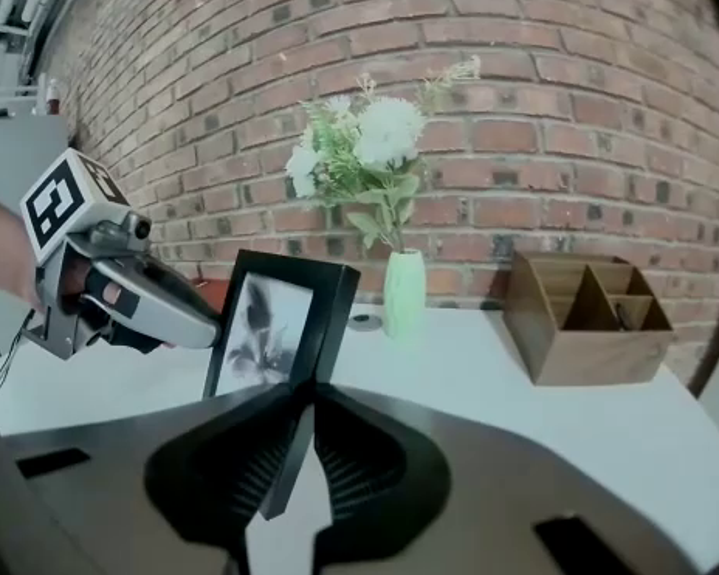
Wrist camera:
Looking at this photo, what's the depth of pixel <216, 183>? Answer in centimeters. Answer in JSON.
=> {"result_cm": 41.7}
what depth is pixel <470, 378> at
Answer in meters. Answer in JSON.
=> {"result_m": 0.264}
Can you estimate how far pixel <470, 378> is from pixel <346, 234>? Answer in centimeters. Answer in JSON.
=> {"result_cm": 29.3}
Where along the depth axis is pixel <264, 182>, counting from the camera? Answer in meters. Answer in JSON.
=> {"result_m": 0.400}
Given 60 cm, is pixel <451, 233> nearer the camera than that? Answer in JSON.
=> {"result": true}
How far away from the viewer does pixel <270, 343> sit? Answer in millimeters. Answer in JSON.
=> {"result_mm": 128}
